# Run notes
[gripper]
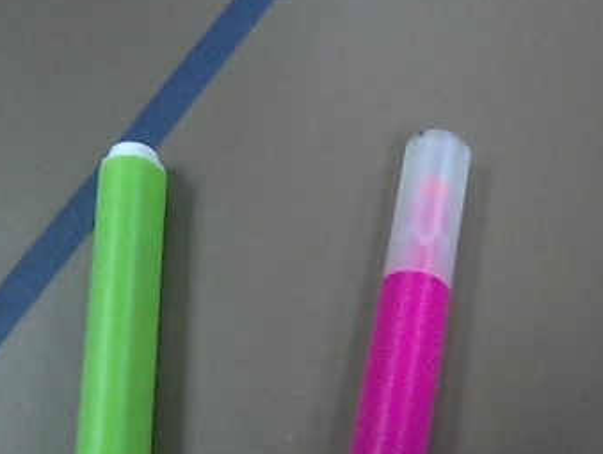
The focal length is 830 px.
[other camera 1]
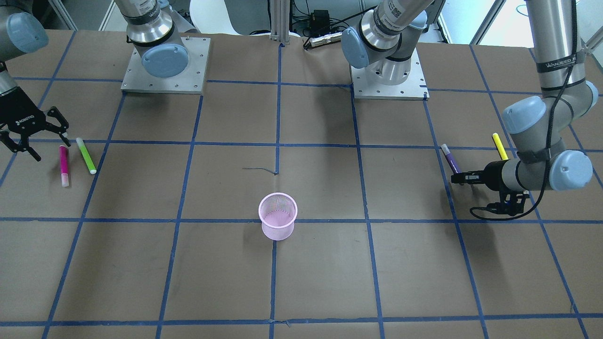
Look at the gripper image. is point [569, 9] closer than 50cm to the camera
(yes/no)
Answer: Yes.
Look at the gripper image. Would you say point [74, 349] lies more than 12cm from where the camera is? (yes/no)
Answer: Yes.
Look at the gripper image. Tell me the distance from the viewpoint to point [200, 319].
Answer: Point [200, 319] has a depth from the camera of 19.5cm.
